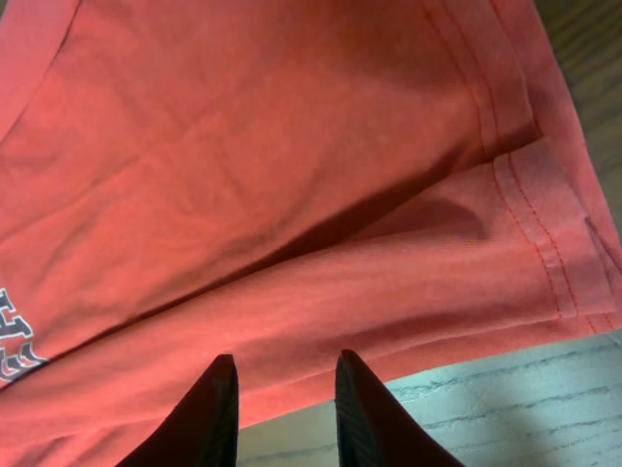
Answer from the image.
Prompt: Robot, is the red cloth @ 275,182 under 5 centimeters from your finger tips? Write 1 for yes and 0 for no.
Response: 0

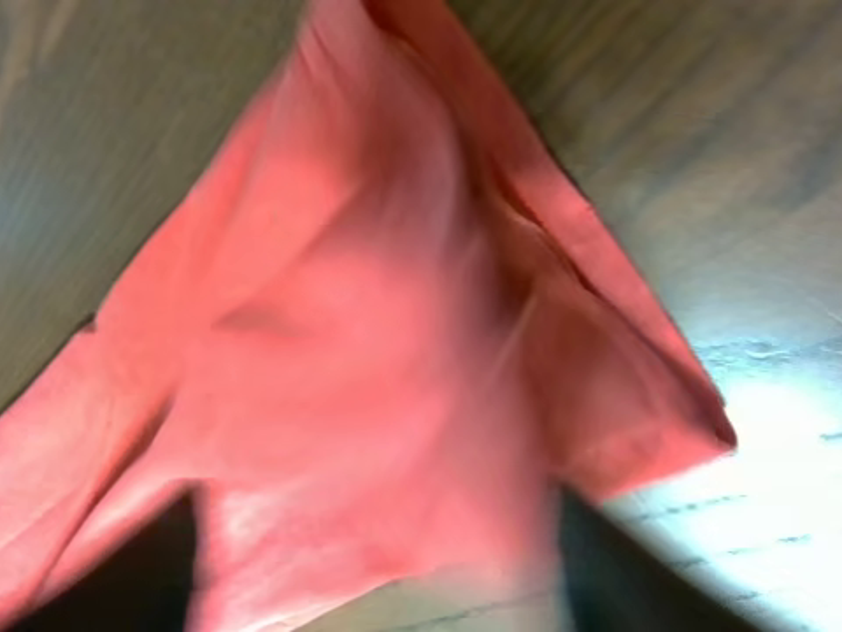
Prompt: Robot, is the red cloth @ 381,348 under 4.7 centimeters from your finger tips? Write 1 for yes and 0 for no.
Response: 0

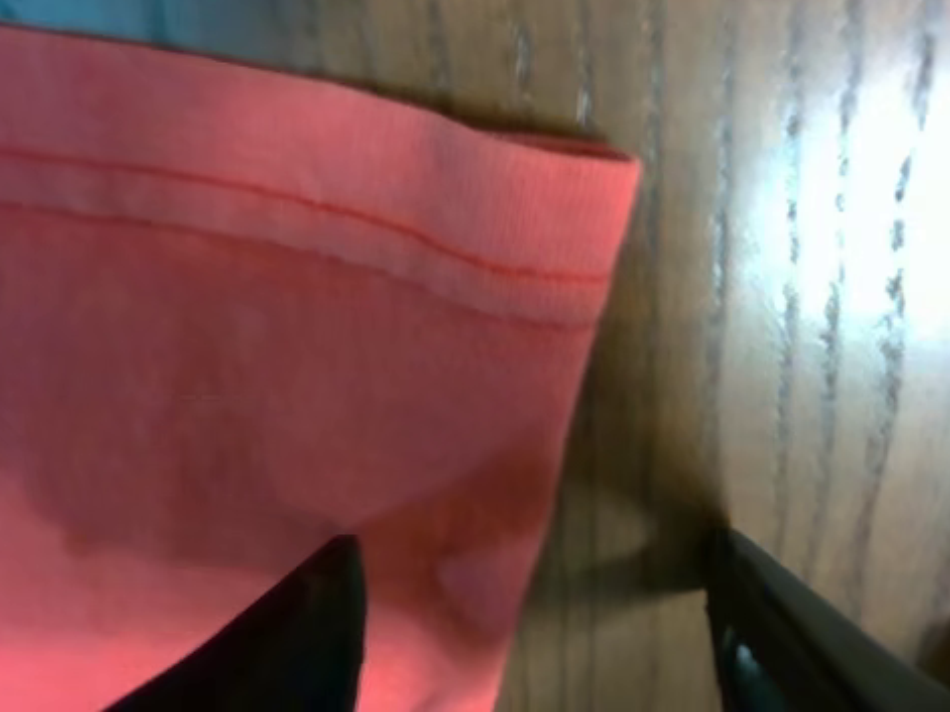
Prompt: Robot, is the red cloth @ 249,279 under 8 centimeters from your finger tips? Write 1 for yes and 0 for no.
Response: 1

